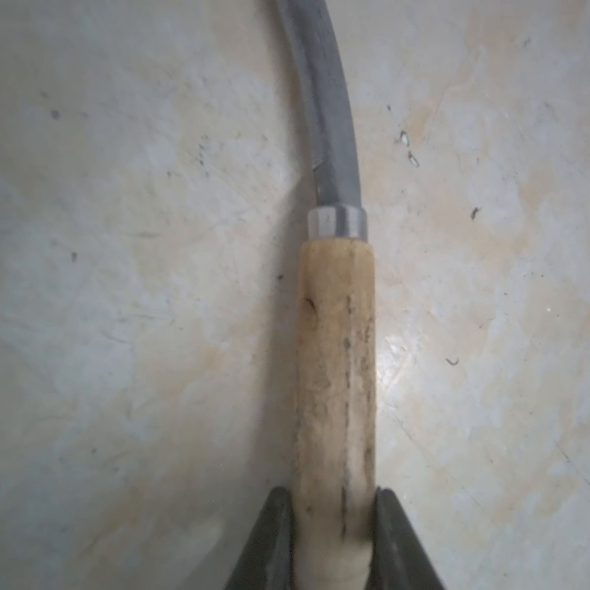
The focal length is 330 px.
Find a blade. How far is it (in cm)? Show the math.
Pixel: (306, 19)
Edge pixels: (304, 106), (348, 97)
Size in pixels = √((348 − 304)² + (106 − 97)²) = 45 px
Real size ≈ 1.2 cm
Depth = focal length × real size ÷ size in pixels = 330 × 1.2 ÷ 45 = 8.8 cm
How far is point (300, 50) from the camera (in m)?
0.088
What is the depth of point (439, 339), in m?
0.114
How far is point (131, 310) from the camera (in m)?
0.079
